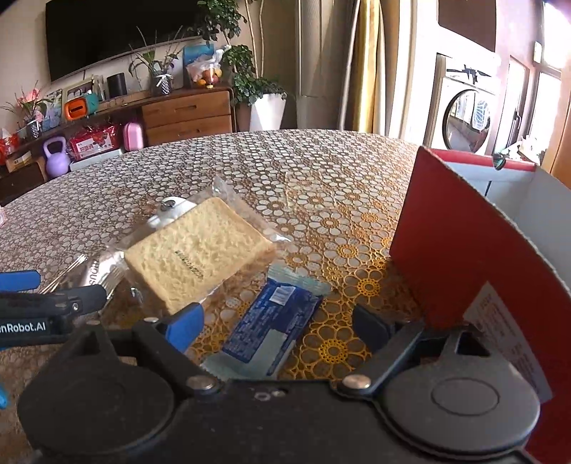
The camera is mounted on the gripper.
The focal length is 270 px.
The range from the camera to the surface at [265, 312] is 17.5 centimeters.
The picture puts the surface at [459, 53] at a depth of 95.6 centimeters.
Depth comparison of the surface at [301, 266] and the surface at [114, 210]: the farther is the surface at [114, 210].
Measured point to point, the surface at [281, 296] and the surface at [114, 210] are 27.2 centimeters apart.
